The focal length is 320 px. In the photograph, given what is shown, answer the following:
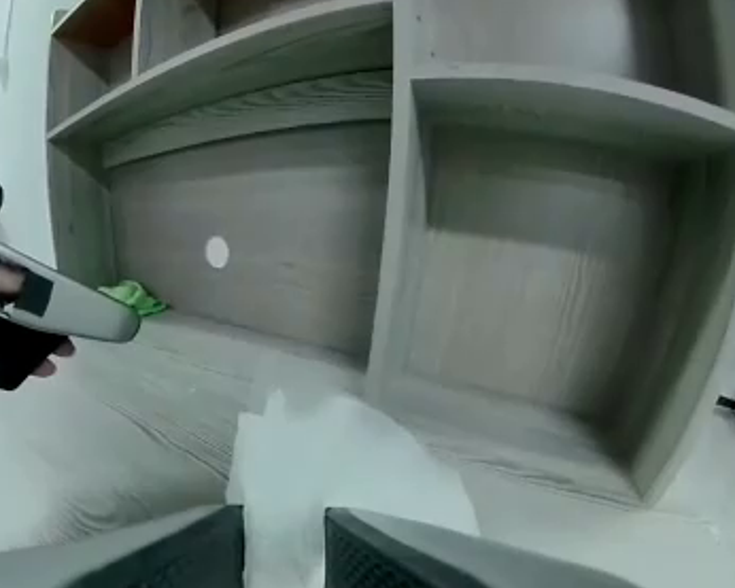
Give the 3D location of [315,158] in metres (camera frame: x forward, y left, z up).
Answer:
(0.385, 0.058, 0.167)

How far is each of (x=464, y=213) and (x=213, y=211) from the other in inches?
13.59

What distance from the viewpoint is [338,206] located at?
388 millimetres

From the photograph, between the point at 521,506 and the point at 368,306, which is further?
the point at 368,306

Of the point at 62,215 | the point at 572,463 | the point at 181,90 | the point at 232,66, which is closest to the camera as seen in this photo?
the point at 572,463

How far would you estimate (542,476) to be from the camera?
0.737ft

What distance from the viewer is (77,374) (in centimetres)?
26.1

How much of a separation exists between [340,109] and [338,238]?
0.15 meters

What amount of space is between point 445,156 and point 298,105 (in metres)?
0.18

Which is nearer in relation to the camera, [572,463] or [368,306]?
[572,463]

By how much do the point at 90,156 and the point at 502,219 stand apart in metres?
0.69

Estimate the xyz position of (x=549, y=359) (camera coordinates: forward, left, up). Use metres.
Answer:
(0.338, -0.199, -0.064)

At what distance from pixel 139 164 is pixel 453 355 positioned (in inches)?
23.53

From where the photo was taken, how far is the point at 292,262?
42.1 cm

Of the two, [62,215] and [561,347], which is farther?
[62,215]

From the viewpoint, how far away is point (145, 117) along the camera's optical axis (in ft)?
1.31

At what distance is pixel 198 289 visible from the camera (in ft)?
1.60

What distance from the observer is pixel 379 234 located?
37.8cm

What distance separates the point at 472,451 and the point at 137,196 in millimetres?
646

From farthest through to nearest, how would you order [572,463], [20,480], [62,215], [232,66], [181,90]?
[62,215], [181,90], [232,66], [572,463], [20,480]

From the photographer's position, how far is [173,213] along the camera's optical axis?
0.47m

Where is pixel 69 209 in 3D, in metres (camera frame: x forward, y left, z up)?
(0.439, 0.537, 0.189)

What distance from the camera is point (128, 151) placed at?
46.5 centimetres
